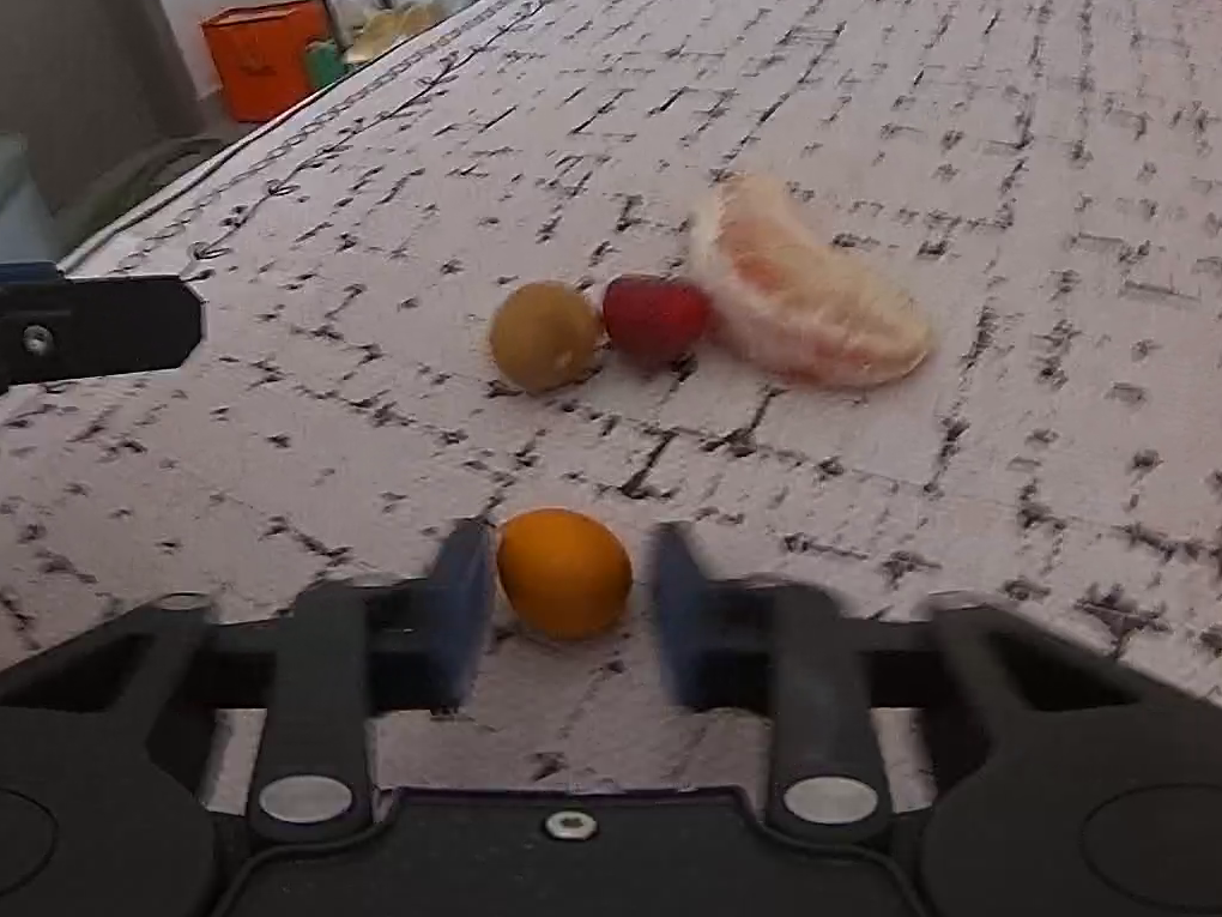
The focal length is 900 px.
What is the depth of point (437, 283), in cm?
27.0
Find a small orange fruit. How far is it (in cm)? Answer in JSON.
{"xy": [561, 566], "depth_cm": 13.2}
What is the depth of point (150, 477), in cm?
22.1
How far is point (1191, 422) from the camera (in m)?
0.165
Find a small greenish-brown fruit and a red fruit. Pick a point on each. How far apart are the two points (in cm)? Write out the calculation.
Small greenish-brown fruit: at (548, 329), depth ≈ 21.2 cm
Red fruit: at (654, 318), depth ≈ 21.1 cm
Difference in the image plane ≈ 2.5 cm
Depth difference = 21.2 - 21.1 = 0.1 cm
Distance = √(difference in the image plane² + depth difference²) = √(2.5² + 0.1²) = 2.5 cm
